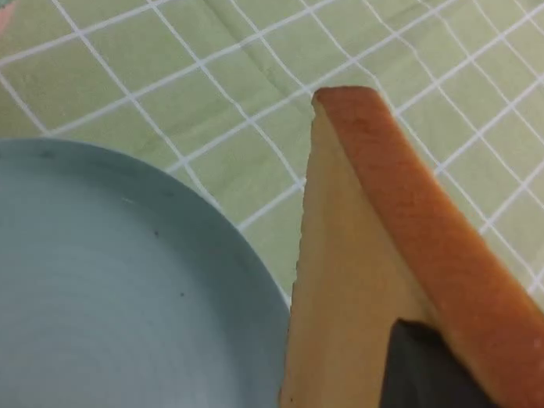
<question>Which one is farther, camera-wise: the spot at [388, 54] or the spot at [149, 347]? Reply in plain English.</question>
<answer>The spot at [388, 54] is more distant.</answer>
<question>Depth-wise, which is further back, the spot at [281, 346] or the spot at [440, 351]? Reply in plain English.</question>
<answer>Farther: the spot at [281, 346]</answer>
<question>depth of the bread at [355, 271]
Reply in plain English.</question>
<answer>The camera is 148 millimetres from the bread at [355, 271].</answer>
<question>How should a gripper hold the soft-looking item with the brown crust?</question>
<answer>Grip it gently and evenly so that it isn't squashed or torn.</answer>
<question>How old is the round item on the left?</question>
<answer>The photo can't show how old it is.</answer>
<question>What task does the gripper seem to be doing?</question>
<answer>Moving a slice of bread, perhaps to or from a plate.</answer>
